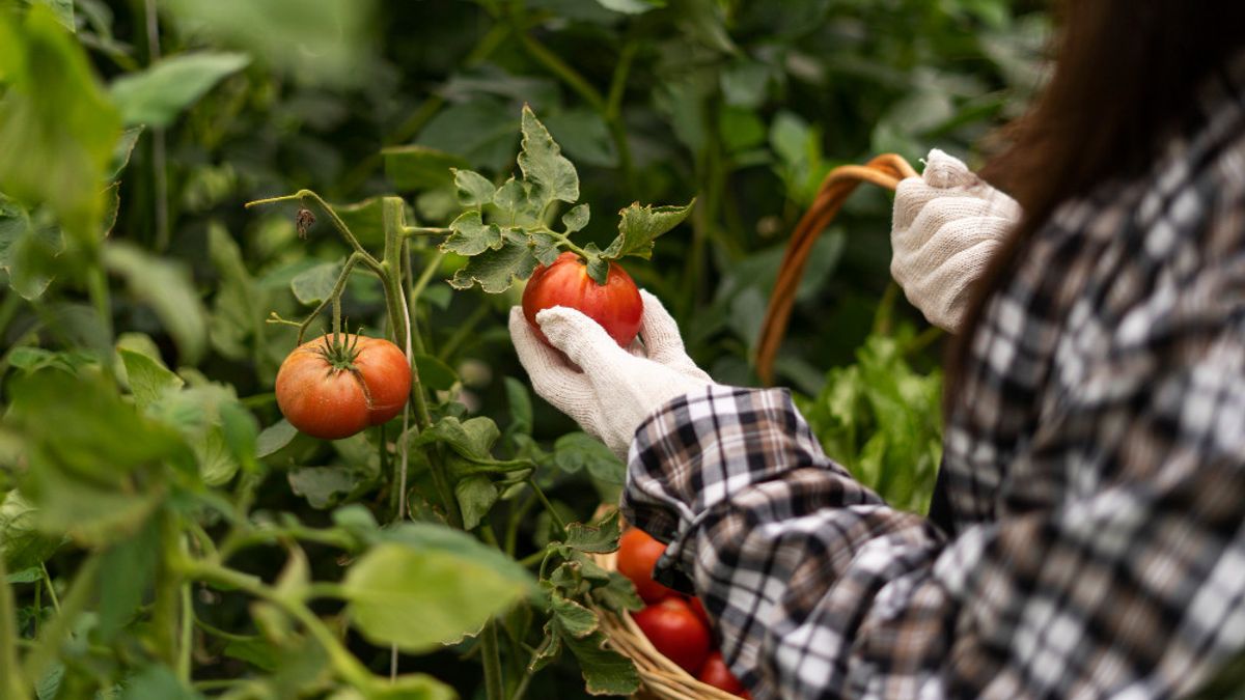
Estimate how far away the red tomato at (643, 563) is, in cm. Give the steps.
Opposite edges: (635, 527), (649, 604)
Physical size ≈ 5.1 cm
Size in pixels = √((649 - 635)² + (604 - 527)²) = 78 px
Focal length ≈ 4340 px
Distance = focal length · physical size / size in pixels = 4340 · 5.1 / 78 = 283.8 cm
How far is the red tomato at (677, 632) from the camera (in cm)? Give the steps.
Opposite edges: (639, 611), (697, 677)
Physical size ≈ 5.7 cm
Size in pixels = √((697 - 639)² + (677 - 611)²) = 88 px
Distance = focal length · physical size / size in pixels = 4340 · 5.7 / 88 = 281.1 cm
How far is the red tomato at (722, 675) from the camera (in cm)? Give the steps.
Opposite edges: (696, 673), (748, 695)
Physical size ≈ 3.7 cm
Size in pixels = √((748 - 696)² + (695 - 673)²) = 56 px
Distance = focal length · physical size / size in pixels = 4340 · 3.7 / 56 = 286.8 cm
